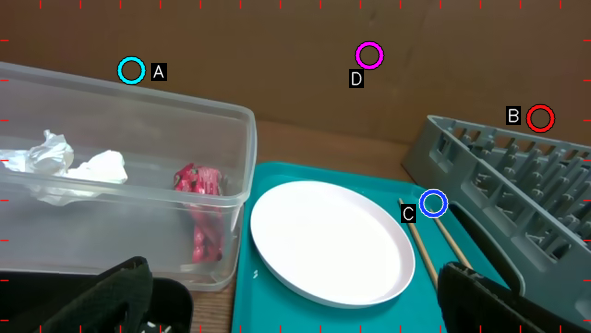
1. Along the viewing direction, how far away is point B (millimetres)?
The camera is 693 millimetres from point B.
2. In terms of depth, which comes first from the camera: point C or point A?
The closer one is point C.
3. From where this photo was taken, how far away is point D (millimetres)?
I'd estimate 570 millimetres.
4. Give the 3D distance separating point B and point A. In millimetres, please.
My estimate is 884 millimetres.
